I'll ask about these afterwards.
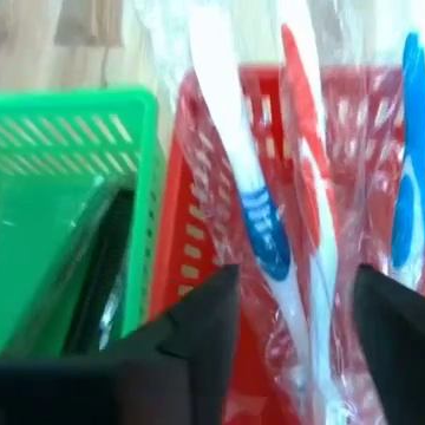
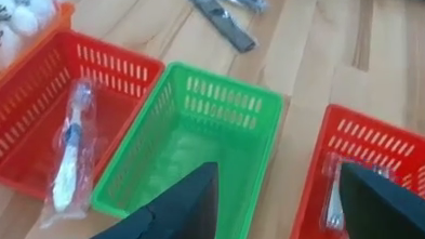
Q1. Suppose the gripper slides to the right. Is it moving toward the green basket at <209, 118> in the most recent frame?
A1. no

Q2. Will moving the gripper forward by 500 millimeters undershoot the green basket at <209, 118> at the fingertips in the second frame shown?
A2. no

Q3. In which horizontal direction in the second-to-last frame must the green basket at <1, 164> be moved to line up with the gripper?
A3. right

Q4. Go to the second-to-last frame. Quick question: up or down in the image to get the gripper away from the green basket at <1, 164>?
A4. down

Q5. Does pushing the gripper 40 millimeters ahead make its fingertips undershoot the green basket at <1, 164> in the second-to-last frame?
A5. yes

